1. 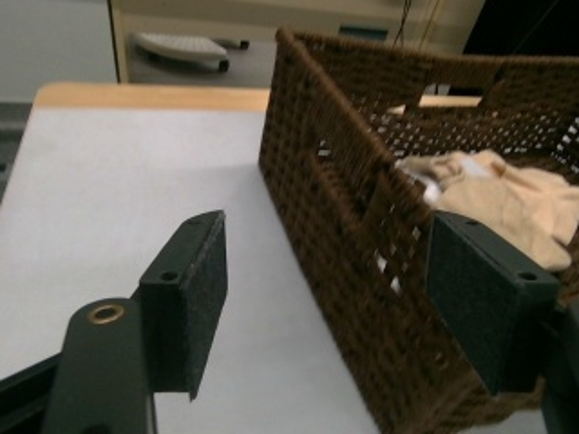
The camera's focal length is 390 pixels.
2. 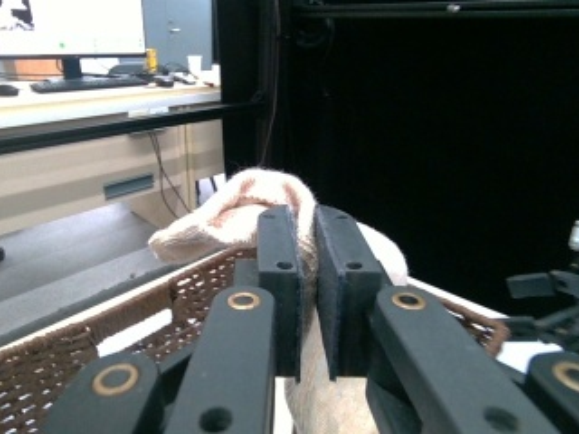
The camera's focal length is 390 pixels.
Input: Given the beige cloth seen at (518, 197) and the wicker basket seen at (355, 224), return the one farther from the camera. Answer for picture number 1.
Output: The farther one is the beige cloth.
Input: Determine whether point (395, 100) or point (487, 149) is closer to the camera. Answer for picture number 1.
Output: It looks like point (395, 100) is nearer.
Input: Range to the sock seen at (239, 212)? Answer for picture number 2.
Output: The sock seen at (239, 212) sits about 4.5 in away.
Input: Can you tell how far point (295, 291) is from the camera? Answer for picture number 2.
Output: The camera is 3.1 in from point (295, 291).
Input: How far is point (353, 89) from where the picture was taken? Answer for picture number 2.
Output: Depth: 58.1 in.
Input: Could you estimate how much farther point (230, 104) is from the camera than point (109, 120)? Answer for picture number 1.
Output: 3.7 in behind.
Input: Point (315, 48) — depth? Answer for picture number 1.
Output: That's 12.2 in.
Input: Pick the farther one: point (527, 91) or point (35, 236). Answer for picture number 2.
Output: I think point (35, 236).
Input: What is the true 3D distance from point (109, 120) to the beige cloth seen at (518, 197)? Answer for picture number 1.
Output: Around 15.5 in.
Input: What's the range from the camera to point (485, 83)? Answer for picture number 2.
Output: 45.2 in or so.
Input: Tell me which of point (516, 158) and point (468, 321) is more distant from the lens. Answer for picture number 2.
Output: Point (516, 158), it's more distant.
